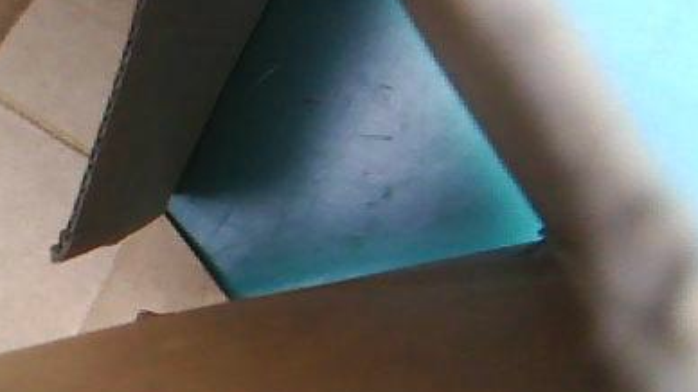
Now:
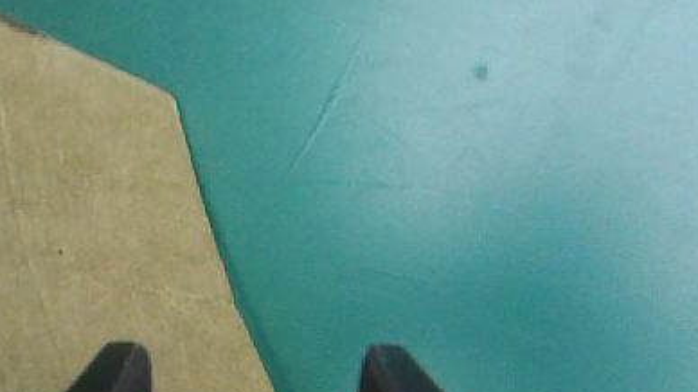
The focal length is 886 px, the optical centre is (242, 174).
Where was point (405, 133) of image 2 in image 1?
out of view
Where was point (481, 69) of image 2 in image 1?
out of view
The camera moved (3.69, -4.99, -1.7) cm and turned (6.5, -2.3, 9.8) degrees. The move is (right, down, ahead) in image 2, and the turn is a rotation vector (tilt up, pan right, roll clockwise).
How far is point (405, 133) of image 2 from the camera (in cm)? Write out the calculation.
Match in image 1: out of view, so can't triangulate
Depth by eye ≈ 22.5 cm
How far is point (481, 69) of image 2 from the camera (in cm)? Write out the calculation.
Match in image 1: out of view, so can't triangulate
Depth by eye ≈ 21.9 cm
